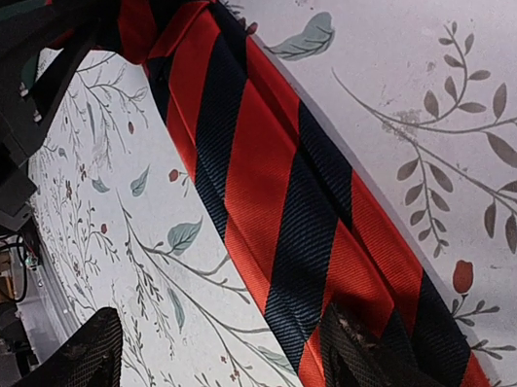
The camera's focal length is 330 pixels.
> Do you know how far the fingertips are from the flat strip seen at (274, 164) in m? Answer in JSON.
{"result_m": 0.053}
